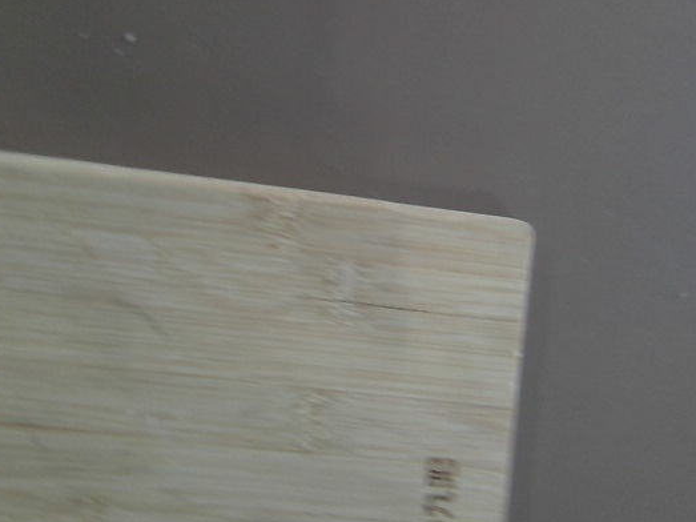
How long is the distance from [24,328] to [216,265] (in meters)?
0.065

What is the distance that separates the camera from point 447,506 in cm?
22.2

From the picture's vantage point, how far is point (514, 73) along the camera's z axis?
0.706ft

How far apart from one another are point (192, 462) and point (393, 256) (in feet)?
0.323

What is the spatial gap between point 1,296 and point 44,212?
0.031 metres

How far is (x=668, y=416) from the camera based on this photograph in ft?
0.780

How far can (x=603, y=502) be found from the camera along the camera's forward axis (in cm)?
24.2

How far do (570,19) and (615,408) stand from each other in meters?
0.145

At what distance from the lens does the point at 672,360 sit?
23.4 centimetres

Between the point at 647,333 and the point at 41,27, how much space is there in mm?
241

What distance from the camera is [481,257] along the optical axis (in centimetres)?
21.0

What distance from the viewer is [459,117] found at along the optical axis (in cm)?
21.7

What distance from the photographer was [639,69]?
0.710 ft

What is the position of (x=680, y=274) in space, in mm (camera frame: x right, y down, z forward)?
(125, 5, 229)

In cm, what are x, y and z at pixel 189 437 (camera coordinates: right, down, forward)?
(-5.4, 6.0, 21.4)

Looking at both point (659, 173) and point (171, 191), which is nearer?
point (171, 191)

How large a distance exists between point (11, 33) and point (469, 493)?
22.3cm

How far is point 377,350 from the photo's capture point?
0.212 m

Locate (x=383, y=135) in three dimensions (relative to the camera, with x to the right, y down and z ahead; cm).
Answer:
(1.3, -4.4, 21.7)
